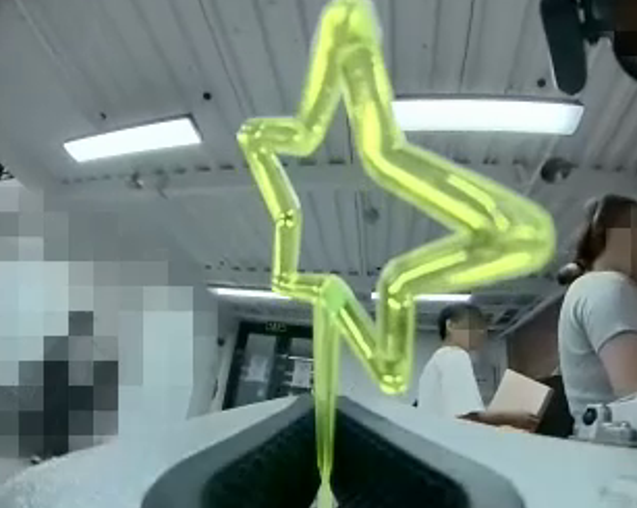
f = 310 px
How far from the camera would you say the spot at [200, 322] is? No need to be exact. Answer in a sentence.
The spot at [200, 322] sits 15 feet from the camera.
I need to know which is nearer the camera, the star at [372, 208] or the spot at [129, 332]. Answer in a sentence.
Of the star at [372, 208] and the spot at [129, 332], the camera is closer to the star at [372, 208].
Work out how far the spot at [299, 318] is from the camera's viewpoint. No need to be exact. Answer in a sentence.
The spot at [299, 318] appears at a camera distance of 16 feet.
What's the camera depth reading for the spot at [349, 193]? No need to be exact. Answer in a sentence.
The scene depth at the spot at [349, 193] is 9 feet.
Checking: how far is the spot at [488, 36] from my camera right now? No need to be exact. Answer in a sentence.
From the lens, the spot at [488, 36] is about 5 feet away.
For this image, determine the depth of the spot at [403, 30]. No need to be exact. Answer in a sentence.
The distance between the camera and the spot at [403, 30] comes out to 5 feet.
